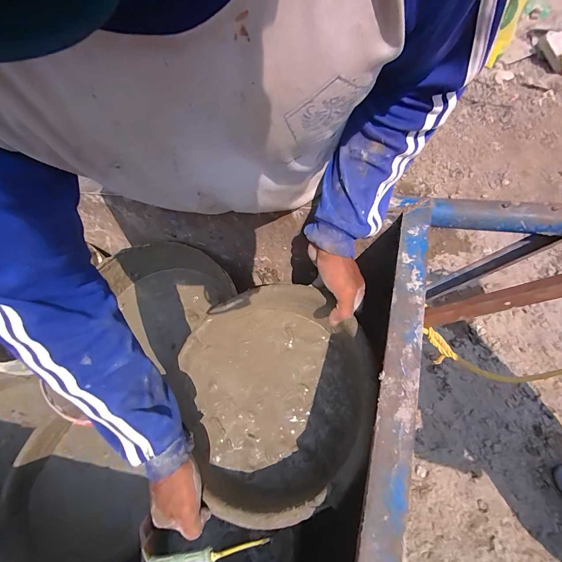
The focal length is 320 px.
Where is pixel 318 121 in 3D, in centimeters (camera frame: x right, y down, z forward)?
(2.8, -11.7, 23.3)

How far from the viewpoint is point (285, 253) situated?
0.591 m

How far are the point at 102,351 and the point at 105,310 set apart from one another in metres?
0.042

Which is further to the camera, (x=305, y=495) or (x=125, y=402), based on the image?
(x=305, y=495)

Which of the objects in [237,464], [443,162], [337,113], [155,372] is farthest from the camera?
[443,162]

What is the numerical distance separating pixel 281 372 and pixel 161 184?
327 millimetres

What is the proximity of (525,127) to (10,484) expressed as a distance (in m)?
2.364

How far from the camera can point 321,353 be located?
0.503 metres

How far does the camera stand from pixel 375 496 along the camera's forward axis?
10.37 inches

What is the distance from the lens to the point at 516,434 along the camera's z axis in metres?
1.038

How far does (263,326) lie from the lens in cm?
52.3

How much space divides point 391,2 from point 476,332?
4.231 ft

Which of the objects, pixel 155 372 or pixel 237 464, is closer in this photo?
pixel 155 372

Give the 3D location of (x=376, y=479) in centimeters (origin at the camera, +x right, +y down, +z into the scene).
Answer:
(8.1, 16.8, 27.0)

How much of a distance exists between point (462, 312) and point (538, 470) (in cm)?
81.6

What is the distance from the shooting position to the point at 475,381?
44.58 inches

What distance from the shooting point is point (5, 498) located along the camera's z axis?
56.8 centimetres

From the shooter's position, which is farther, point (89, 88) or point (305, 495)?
point (305, 495)

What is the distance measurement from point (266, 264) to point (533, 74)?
7.226ft

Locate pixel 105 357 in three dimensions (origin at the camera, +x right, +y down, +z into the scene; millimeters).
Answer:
(-179, 79, 325)

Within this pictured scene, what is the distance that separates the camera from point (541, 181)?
152.1cm

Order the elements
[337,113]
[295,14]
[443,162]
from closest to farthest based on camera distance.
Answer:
[295,14], [337,113], [443,162]

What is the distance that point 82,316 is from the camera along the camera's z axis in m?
0.309
